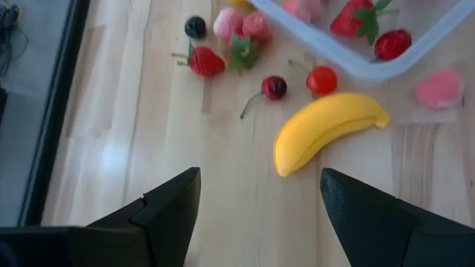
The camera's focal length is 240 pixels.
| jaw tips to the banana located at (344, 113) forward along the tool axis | 77 millimetres |
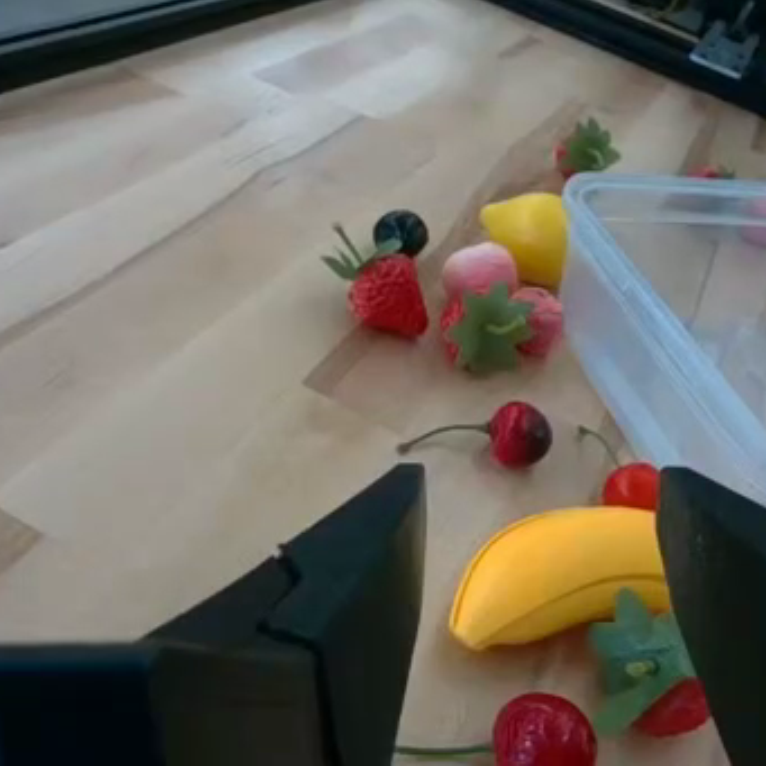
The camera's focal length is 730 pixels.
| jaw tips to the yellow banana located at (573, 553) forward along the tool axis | 79 millimetres |
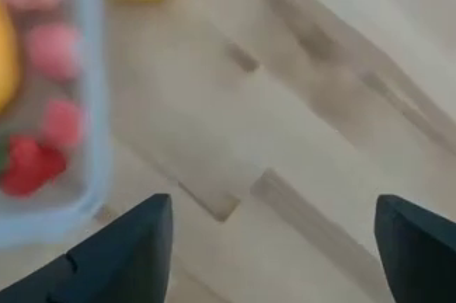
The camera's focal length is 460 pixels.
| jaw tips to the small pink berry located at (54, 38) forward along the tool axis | 165 millimetres |
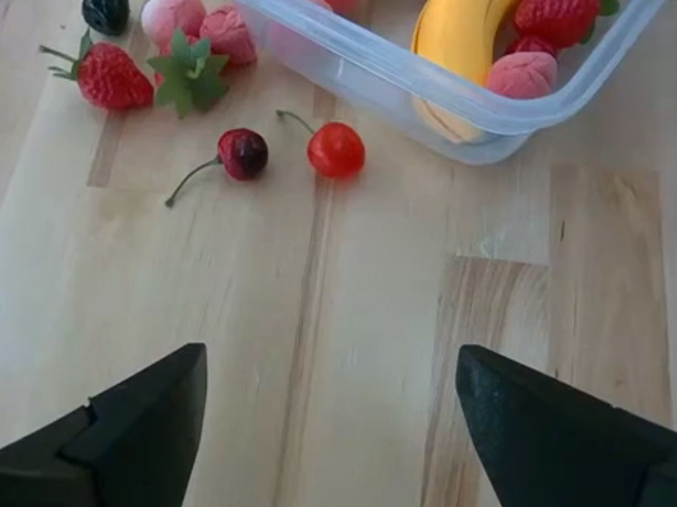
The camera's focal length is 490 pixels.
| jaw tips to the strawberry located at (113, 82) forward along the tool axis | 162 millimetres |
